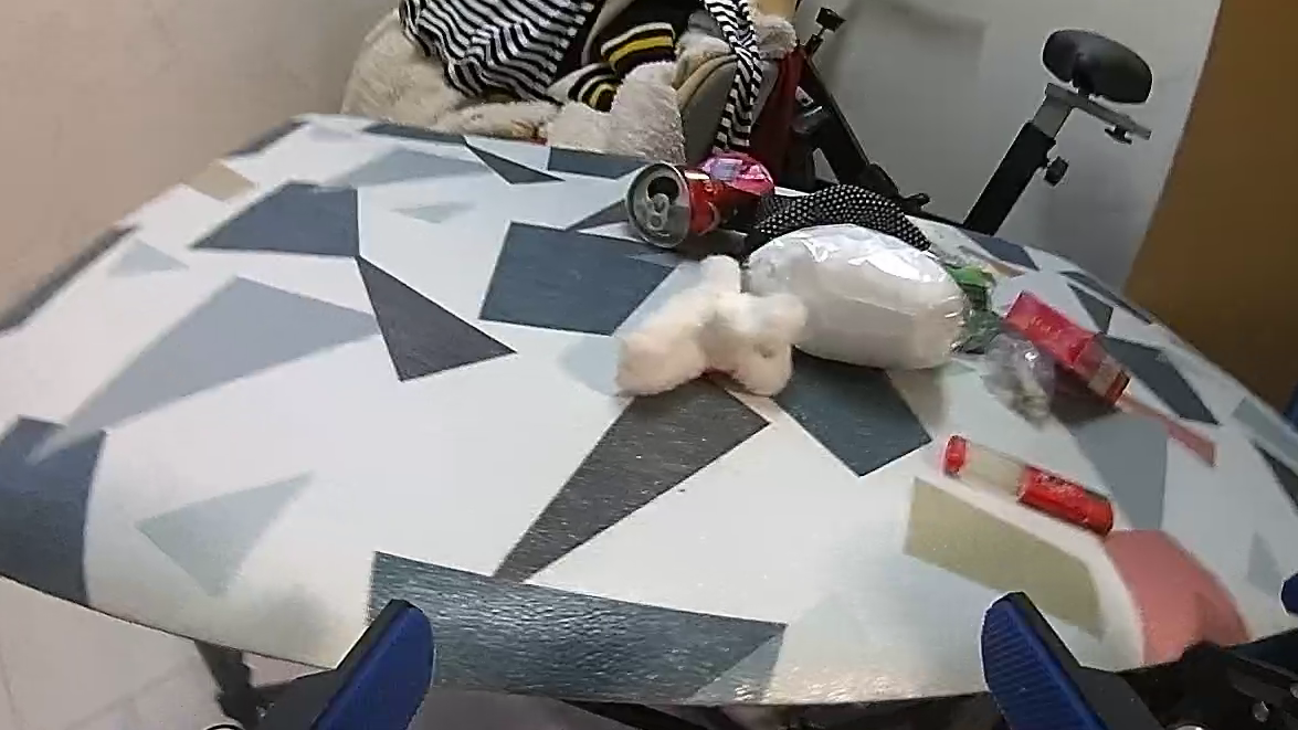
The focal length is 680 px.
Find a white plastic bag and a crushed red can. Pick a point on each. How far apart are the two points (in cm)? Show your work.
White plastic bag: pixel (882, 303), depth ≈ 29.2 cm
Crushed red can: pixel (673, 202), depth ≈ 41.5 cm
Gap across the image ≈ 12.8 cm
Depth gap = 41.5 - 29.2 = 12.3 cm
Straight-line distance = √(gap across the image² + depth gap²) = √(12.8² + 12.3²) = 17.8 cm
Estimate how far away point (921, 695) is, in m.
0.19
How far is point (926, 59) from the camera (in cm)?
131.8
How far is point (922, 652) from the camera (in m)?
0.19
